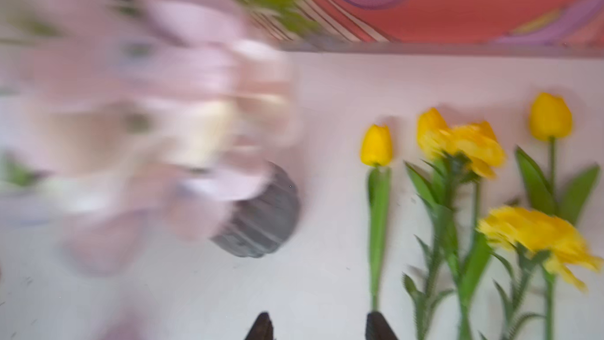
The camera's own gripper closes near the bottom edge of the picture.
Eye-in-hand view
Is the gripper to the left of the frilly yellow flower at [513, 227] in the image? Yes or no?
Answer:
yes
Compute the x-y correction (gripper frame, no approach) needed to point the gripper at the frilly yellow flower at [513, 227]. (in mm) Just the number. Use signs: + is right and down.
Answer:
(152, 60)
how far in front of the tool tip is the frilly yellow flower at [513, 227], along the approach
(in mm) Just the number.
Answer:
124
